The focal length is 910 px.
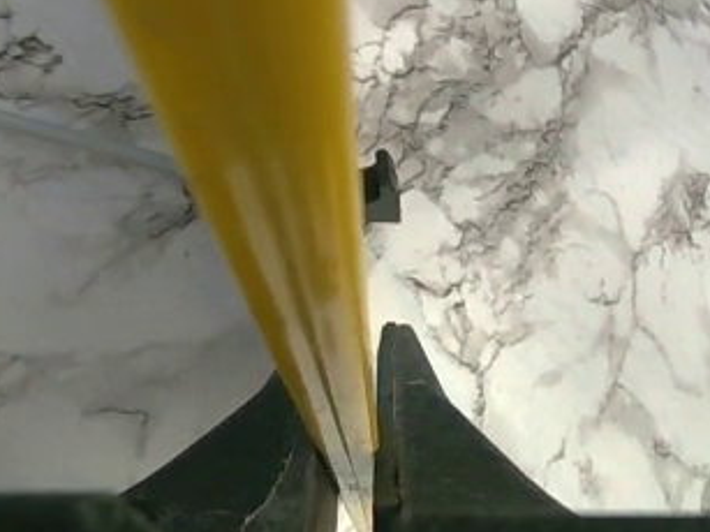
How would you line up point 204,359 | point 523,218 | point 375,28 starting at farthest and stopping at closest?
point 523,218
point 375,28
point 204,359

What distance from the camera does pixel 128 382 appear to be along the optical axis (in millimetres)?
241

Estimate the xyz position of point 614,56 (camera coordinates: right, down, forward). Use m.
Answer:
(0.145, -0.117, 0.497)

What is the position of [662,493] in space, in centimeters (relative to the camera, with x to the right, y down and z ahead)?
(13.4, 9.9, 38.9)

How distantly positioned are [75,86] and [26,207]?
0.04 m

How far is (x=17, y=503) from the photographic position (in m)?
0.04

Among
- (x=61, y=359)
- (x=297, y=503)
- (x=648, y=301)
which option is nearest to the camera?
(x=297, y=503)

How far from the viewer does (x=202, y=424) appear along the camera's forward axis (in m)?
0.25

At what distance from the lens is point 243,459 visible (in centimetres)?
9.2

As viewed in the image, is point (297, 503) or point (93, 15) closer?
point (297, 503)

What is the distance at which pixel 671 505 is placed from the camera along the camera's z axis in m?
0.39

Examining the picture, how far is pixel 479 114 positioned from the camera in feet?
1.28

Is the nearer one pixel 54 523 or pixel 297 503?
pixel 54 523

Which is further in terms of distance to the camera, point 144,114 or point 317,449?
point 144,114

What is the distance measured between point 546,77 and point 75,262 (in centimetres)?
27.5

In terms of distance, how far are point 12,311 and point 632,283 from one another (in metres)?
0.30

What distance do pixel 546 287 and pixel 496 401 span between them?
6.8 cm

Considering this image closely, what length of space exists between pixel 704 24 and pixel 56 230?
51.4cm

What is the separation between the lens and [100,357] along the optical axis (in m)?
0.24

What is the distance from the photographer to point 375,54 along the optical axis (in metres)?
0.35

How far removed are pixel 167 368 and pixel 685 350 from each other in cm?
28.9

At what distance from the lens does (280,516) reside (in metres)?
0.07

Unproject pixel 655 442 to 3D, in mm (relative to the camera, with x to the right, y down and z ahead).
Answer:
(134, 78, 398)
